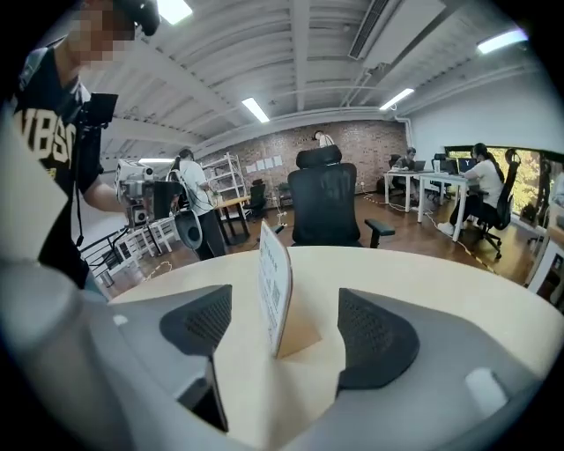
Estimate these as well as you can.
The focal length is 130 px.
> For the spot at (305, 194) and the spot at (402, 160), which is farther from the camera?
The spot at (402, 160)
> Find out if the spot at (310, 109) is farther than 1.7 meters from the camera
Yes
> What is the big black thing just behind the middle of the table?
A black office chair
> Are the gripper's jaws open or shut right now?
The gripper is open, with a gap between its two jaws.
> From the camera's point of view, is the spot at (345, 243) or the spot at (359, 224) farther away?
The spot at (359, 224)
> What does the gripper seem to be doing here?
It seems to be reaching for, or letting go of, a small upright sign on a round table.
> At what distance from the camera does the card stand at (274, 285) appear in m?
0.11 meters
